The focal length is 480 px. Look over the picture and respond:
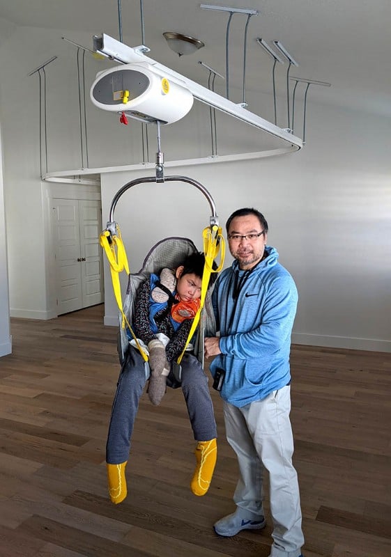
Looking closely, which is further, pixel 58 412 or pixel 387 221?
pixel 387 221

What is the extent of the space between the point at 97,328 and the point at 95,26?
419 cm

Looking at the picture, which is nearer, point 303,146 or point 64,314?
point 303,146

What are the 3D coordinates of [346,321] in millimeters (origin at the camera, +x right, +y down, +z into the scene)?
(1902, 542, 6070)

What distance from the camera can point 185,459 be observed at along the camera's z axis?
3287 millimetres

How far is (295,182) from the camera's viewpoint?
6.14 meters

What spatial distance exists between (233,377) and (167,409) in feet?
6.93

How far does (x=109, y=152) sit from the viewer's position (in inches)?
289

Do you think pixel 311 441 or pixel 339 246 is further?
pixel 339 246

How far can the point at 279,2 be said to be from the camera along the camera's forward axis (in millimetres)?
2562

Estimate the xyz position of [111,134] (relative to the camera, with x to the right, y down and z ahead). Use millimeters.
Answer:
(-1279, -2194, 7289)

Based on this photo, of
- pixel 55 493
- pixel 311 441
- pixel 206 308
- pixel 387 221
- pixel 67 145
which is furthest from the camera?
pixel 67 145

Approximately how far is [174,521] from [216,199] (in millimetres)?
4669

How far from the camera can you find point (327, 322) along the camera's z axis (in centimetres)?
617

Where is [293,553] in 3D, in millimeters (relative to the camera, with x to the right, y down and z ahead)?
(449, 1257, 2197)

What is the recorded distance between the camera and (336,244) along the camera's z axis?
601cm

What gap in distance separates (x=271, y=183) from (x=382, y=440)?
3.68m

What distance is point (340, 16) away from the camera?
2.52 metres

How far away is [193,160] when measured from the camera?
6141mm

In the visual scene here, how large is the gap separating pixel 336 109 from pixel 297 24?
3.22 m

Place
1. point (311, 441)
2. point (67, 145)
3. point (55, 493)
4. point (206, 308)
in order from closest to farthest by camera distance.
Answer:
point (206, 308), point (55, 493), point (311, 441), point (67, 145)

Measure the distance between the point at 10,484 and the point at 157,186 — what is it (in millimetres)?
4791

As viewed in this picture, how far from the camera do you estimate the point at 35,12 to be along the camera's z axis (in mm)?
5070
